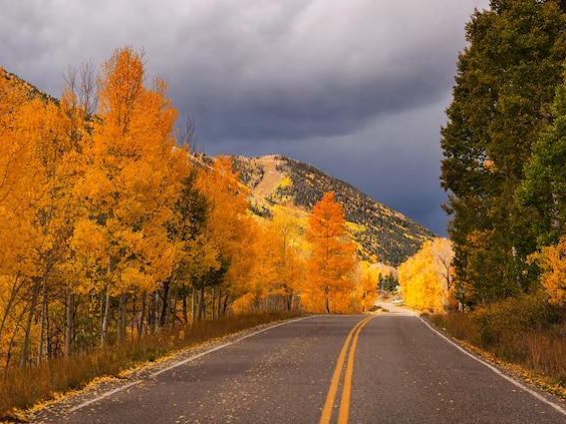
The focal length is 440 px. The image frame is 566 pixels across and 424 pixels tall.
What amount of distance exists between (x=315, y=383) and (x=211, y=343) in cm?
865

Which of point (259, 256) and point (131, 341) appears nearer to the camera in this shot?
point (131, 341)

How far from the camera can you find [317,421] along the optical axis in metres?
6.22

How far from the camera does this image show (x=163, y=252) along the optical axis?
52.6ft

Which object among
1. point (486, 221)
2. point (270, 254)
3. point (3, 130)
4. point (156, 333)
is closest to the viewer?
point (3, 130)

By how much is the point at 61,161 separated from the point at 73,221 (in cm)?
217

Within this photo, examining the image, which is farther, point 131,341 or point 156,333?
point 156,333

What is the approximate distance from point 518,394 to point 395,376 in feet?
8.02

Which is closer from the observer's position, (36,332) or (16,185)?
(16,185)

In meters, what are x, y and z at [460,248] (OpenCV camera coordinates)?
(11.06, 2.26, 27.14)

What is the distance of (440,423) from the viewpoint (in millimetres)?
6275

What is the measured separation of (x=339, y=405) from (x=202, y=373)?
417cm

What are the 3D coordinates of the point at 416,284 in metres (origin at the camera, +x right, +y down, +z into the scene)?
(22.42, 12.10, 72.81)

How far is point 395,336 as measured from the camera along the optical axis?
18.2m

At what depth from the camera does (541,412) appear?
6.98m

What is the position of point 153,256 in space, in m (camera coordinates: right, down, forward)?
(-4.68, 1.59, 15.80)

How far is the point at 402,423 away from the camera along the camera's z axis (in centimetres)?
620

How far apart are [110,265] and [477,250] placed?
1733 cm

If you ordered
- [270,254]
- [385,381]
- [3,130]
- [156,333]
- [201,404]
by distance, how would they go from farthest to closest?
[270,254]
[156,333]
[3,130]
[385,381]
[201,404]

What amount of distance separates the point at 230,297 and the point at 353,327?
616 inches

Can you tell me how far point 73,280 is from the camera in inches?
603

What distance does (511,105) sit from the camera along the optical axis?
16.4 metres

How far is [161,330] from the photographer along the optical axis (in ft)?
59.6
